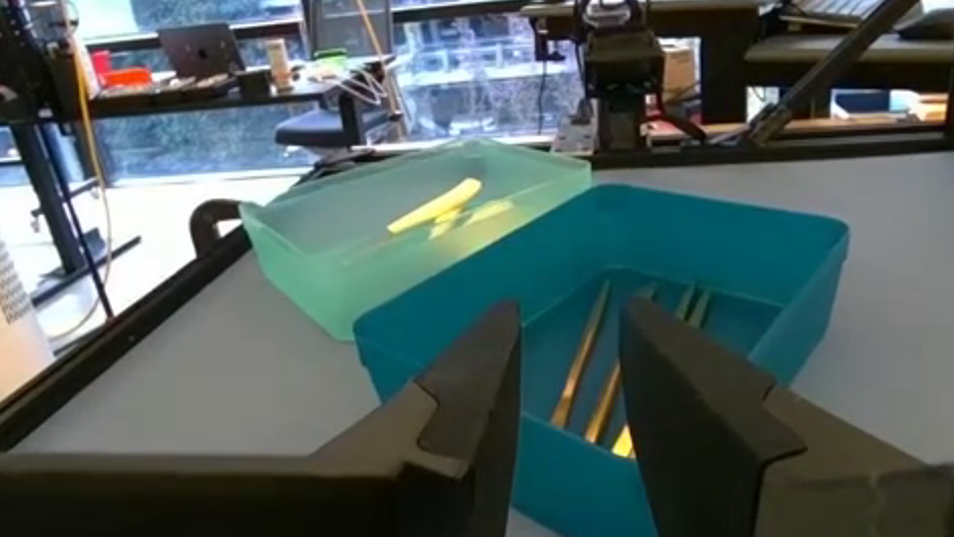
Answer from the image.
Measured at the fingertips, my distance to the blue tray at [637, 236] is 394 mm.
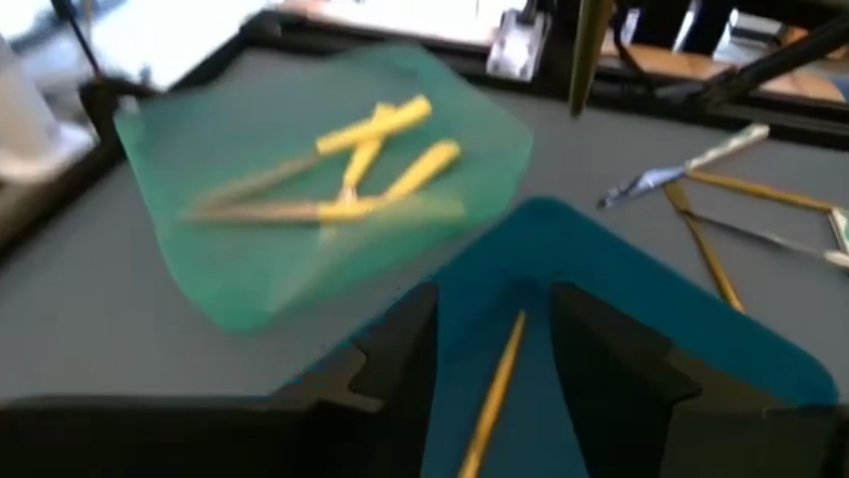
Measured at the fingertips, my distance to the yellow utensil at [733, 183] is 404 mm.
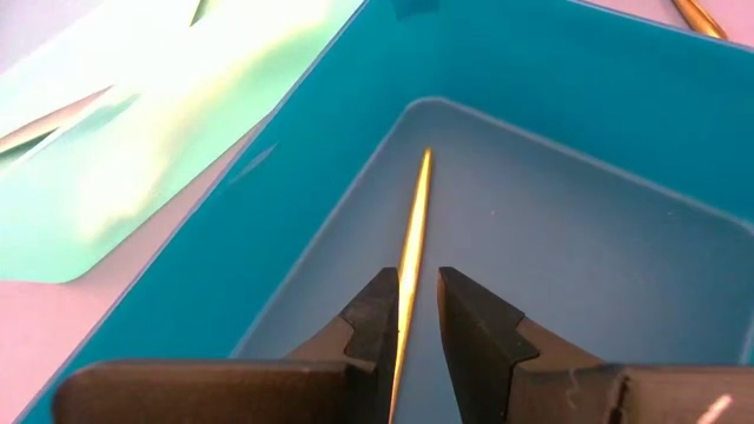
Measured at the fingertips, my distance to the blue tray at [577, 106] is 107 mm.
